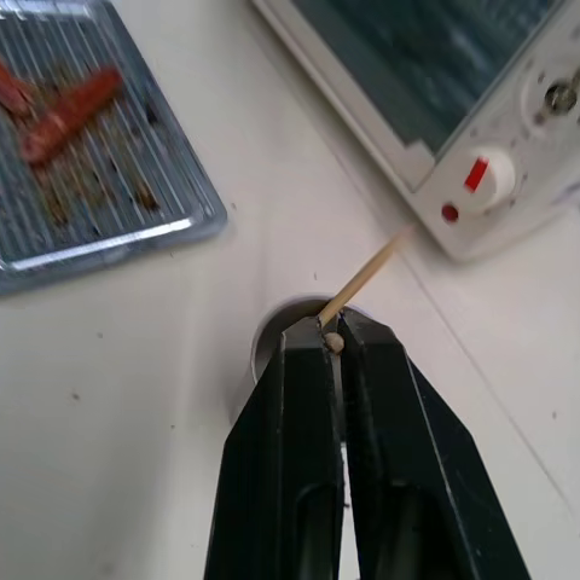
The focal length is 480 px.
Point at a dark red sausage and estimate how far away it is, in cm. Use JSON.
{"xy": [86, 99], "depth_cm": 30.6}
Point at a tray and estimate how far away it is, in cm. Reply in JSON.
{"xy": [128, 192], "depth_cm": 29.9}
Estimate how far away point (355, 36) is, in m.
0.336
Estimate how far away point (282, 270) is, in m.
0.311
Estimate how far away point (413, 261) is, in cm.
35.1
